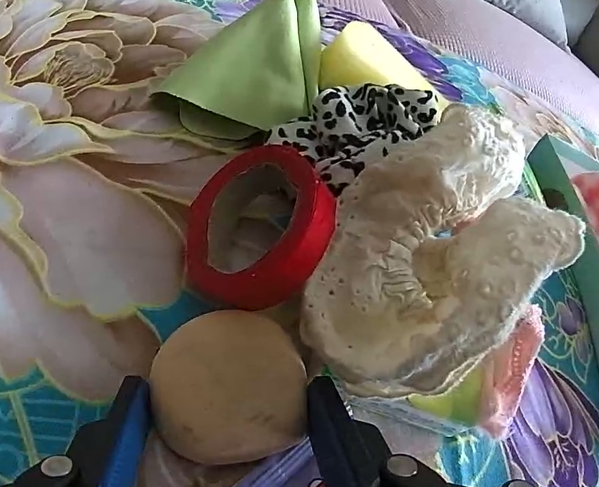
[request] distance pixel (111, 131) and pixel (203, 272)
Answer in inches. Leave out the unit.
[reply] 3
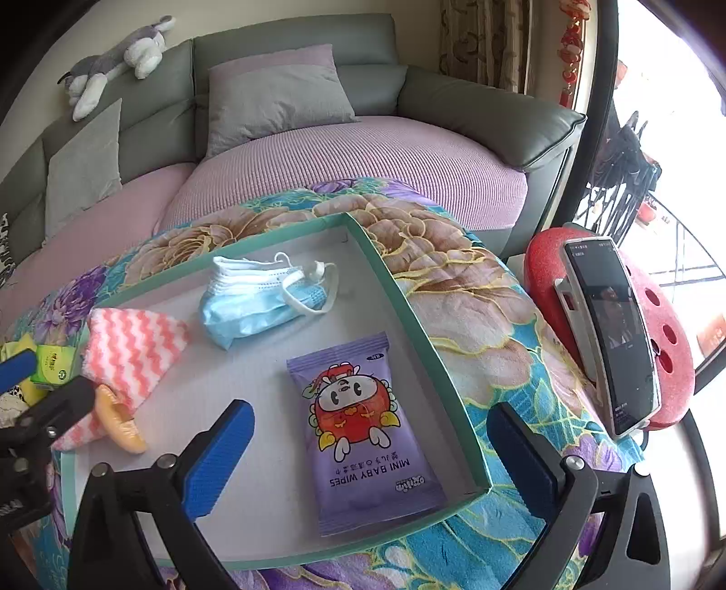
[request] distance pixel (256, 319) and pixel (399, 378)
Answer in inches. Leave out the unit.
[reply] 4
